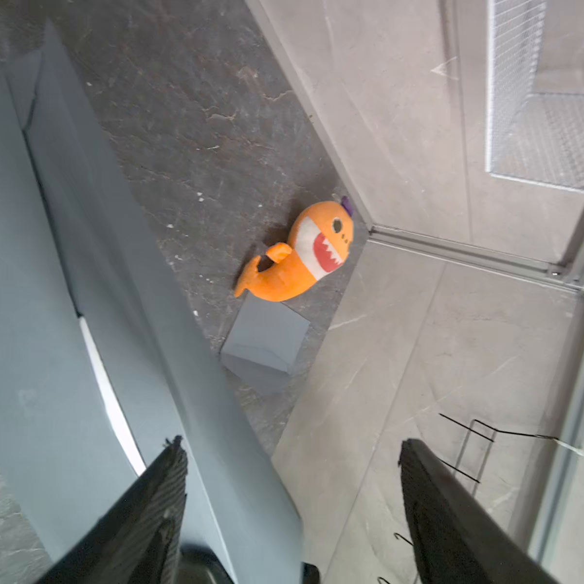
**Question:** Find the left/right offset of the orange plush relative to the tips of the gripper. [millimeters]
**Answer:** 31 mm to the right

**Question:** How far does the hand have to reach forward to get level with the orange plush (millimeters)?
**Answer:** 420 mm

